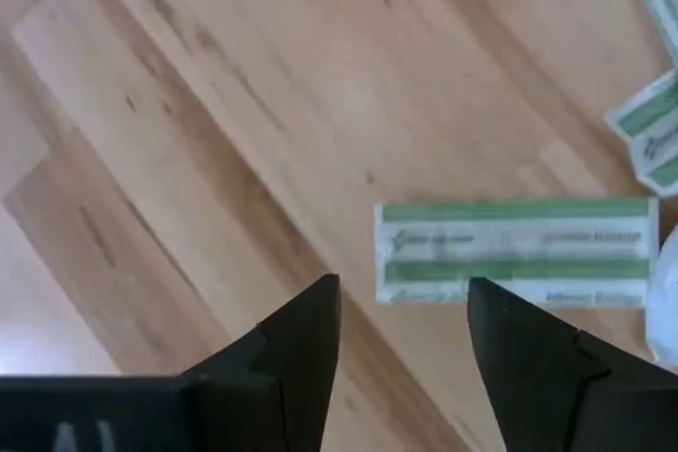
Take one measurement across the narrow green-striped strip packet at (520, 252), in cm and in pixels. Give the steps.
Actual span ≈ 8.7 cm
Opposite edges: (376, 252), (656, 252)
Apparent span = 656 - 376 = 280 px
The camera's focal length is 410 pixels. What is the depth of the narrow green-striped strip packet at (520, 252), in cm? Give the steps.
Distance = focal length × actual span / apparent span = 410 × 8.7 / 280 = 12.7 cm
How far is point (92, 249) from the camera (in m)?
0.151
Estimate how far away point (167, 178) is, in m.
0.147
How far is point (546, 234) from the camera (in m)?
0.130
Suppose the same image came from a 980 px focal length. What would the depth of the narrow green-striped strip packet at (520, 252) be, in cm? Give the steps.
Distance = focal length × actual span / apparent span = 980 × 8.7 / 280 = 30.4 cm
